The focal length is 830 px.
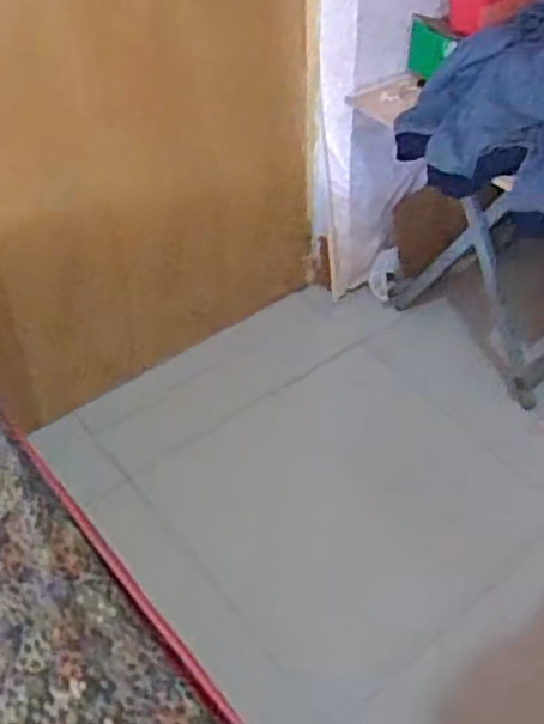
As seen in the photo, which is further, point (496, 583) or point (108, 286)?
point (108, 286)

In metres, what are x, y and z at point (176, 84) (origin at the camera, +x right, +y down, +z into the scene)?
(-0.184, -0.539, 1.577)

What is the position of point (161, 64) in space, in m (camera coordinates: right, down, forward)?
(-0.209, -0.565, 1.538)

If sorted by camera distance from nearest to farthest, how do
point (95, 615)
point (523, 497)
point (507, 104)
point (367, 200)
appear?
1. point (95, 615)
2. point (507, 104)
3. point (523, 497)
4. point (367, 200)

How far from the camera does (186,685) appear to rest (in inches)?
32.45

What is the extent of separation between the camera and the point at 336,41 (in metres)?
1.576

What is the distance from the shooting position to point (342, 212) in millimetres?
1790

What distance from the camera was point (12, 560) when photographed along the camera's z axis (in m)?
0.931

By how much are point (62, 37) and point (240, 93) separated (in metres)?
0.365

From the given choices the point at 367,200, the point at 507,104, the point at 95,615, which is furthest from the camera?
the point at 367,200

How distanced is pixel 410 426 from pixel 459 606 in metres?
0.386

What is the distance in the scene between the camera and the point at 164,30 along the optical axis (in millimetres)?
1500

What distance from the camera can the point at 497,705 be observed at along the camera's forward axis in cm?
139.1

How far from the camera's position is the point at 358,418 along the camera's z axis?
1.781m

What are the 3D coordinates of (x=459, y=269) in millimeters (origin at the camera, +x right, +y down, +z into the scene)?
(438, -216, 1884)

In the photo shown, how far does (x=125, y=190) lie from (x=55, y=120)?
20.7cm

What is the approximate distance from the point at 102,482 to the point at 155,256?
48.4 cm

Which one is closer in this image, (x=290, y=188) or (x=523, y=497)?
(x=523, y=497)

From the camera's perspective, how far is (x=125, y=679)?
2.730 feet

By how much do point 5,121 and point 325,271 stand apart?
801 mm

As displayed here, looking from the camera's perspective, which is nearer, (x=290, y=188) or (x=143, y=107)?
(x=143, y=107)

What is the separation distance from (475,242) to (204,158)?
611mm

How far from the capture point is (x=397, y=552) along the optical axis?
1588 mm
